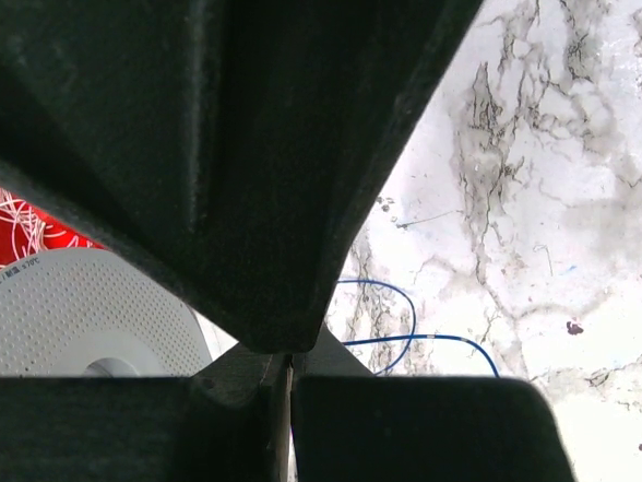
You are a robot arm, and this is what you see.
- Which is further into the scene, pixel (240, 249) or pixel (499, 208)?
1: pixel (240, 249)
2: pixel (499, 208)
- 2
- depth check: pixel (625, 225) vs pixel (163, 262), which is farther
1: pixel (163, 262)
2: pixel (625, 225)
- 2
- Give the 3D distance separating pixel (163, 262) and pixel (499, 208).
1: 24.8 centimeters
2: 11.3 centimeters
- 1
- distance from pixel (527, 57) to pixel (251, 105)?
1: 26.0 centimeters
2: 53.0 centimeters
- 1
